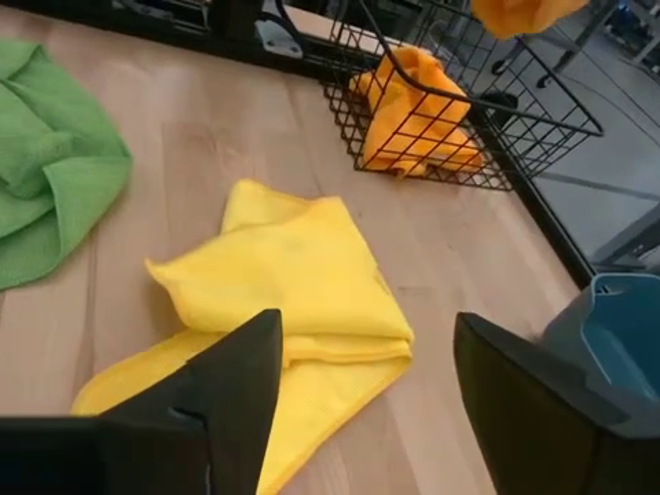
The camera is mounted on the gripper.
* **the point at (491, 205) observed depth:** 21.2 in
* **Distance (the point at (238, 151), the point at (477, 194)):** 11.6 in
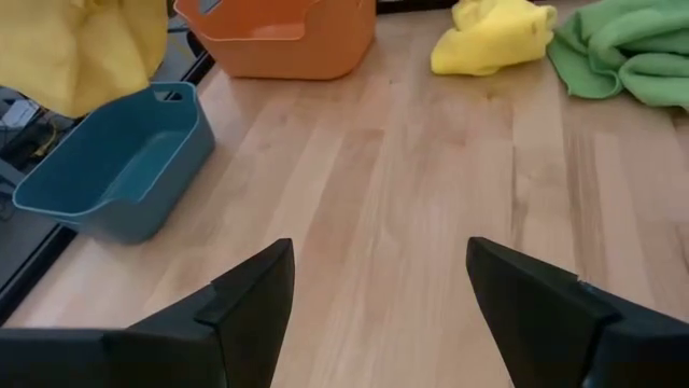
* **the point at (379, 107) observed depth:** 17.6 in
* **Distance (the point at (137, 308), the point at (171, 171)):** 5.9 in
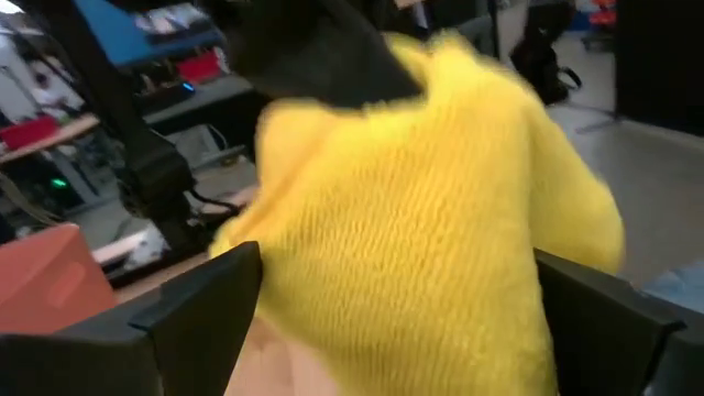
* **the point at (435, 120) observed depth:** 3.5 in
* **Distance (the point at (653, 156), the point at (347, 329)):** 86.5 in
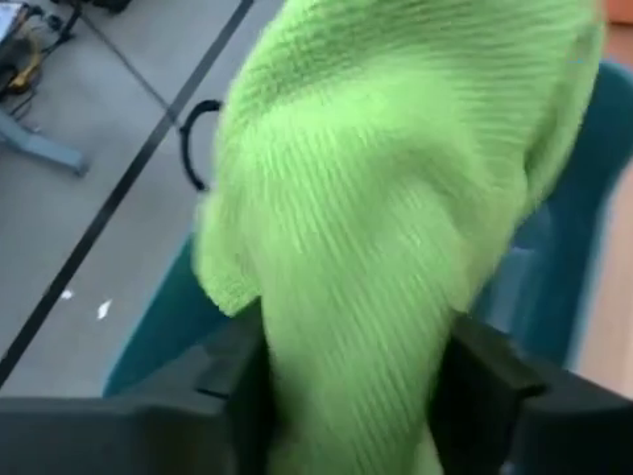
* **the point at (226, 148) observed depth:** 3.7 in
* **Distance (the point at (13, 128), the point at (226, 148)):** 79.0 in
